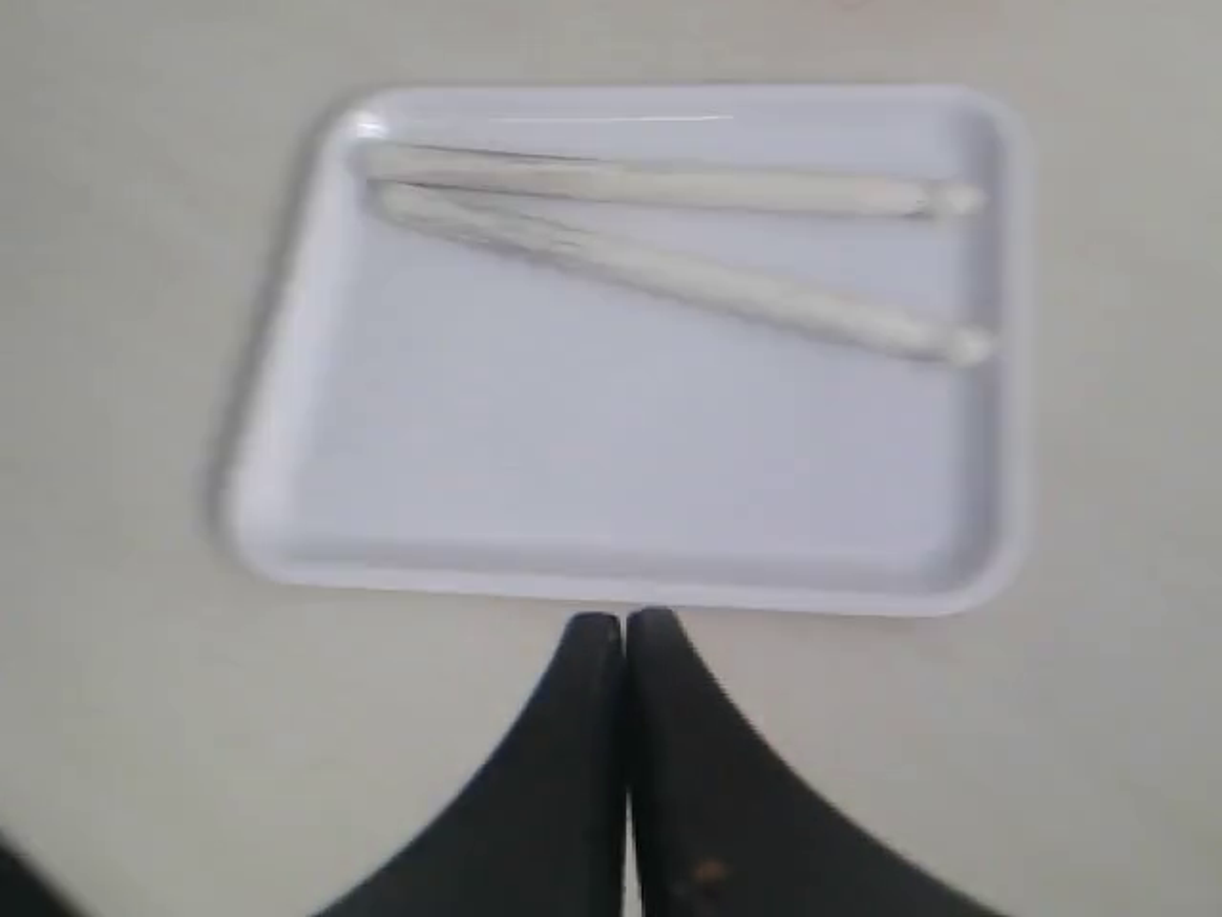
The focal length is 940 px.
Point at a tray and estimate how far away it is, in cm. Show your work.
Position in the image: (478, 421)
Edges: (270, 341), (1026, 352)
Span in the image = √((1026 − 270)² + (352 − 341)²) = 756 px
True span ≈ 26.8 cm
Distance = focal length × true span / span in the image = 940 × 26.8 / 756 = 33.3 cm
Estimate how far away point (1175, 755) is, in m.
0.289
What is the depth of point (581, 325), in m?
0.345
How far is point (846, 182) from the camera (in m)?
0.350
